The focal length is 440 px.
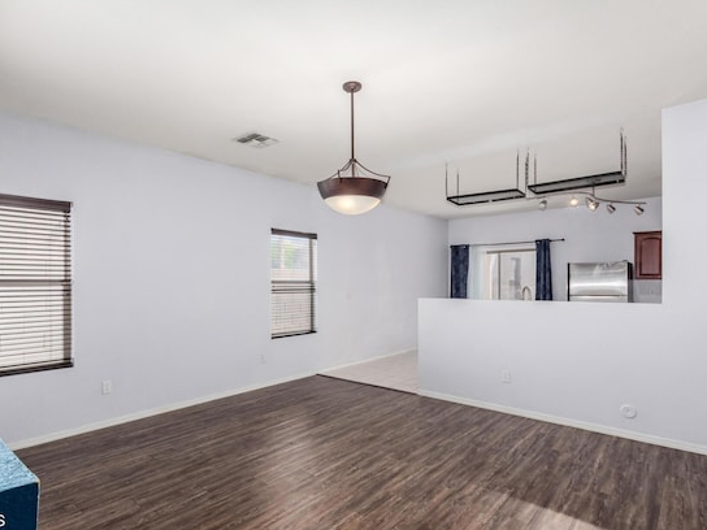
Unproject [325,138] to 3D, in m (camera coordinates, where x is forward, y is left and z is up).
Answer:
(4.21, 0.28, 1.22)

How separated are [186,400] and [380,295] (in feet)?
12.5

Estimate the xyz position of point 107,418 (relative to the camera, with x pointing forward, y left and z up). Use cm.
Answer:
(392, 230, -143)

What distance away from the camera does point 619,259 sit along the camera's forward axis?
7479 millimetres

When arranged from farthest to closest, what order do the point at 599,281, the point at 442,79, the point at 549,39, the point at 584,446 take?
the point at 599,281
the point at 584,446
the point at 442,79
the point at 549,39

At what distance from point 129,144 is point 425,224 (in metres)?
5.88

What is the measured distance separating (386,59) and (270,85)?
2.80 feet

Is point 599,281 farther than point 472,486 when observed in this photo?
Yes

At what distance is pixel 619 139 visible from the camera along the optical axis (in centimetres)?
435

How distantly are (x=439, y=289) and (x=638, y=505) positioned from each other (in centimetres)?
651

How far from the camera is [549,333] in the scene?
14.3 ft

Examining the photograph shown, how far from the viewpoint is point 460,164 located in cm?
522

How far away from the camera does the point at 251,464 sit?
10.4 ft

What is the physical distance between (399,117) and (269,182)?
2404 mm

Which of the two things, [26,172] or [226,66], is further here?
[26,172]

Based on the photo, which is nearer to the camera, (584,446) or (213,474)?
(213,474)

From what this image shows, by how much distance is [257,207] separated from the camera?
5441mm

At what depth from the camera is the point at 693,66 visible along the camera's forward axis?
2965mm

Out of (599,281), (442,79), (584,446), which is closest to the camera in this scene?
(442,79)

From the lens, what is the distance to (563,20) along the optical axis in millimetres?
2407

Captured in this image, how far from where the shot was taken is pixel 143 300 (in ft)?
13.9

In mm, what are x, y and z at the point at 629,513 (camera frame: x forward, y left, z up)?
(2634, -1607, -1455)

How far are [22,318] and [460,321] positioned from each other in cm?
422
